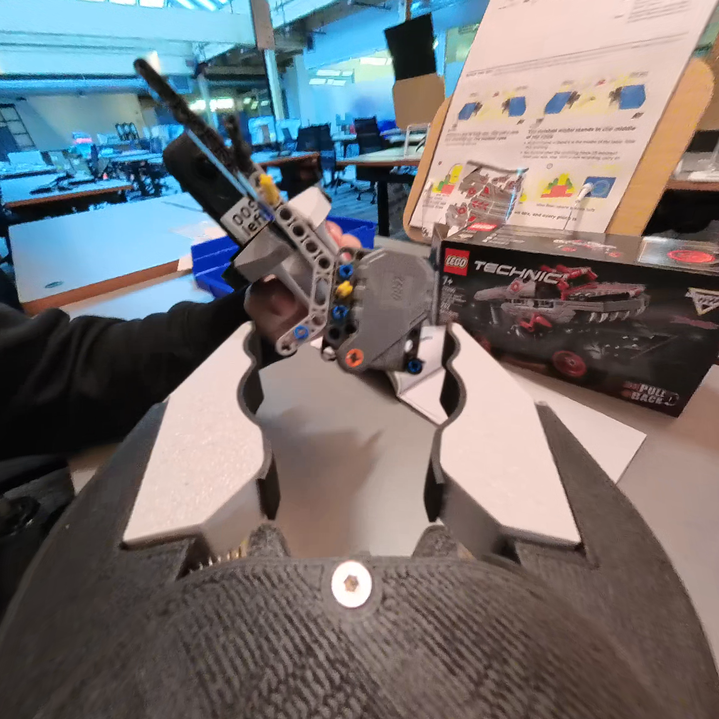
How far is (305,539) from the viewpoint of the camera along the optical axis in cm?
26.1

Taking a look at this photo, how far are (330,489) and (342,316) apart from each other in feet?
0.695

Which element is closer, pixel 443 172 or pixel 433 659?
pixel 433 659

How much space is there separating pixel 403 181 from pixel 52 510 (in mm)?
2273

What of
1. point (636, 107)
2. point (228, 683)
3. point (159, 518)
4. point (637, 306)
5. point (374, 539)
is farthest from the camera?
point (636, 107)

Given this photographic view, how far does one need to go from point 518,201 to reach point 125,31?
7205mm

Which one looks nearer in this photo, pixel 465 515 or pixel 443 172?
pixel 465 515

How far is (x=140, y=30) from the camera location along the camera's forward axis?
4746 mm

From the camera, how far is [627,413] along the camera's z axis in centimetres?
34.6

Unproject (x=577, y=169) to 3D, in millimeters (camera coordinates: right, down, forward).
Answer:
(268, -235, 416)

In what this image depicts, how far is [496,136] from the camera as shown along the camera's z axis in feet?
1.576

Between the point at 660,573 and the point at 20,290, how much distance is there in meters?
1.038

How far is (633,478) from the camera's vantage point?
11.31 inches

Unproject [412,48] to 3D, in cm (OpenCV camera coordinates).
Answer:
(25.8, -156.2, 164.7)

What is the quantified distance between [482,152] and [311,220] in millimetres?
472

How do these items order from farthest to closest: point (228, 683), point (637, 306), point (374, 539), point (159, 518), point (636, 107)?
point (636, 107) > point (637, 306) > point (374, 539) > point (159, 518) > point (228, 683)

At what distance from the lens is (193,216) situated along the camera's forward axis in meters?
1.214

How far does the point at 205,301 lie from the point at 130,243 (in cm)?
53.8

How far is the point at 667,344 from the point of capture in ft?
1.023

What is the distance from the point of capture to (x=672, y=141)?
1.178 ft

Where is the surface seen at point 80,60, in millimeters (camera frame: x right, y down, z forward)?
(-4064, -4340, 4642)

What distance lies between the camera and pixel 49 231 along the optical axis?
122.1 centimetres

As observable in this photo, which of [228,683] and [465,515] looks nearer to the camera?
[228,683]
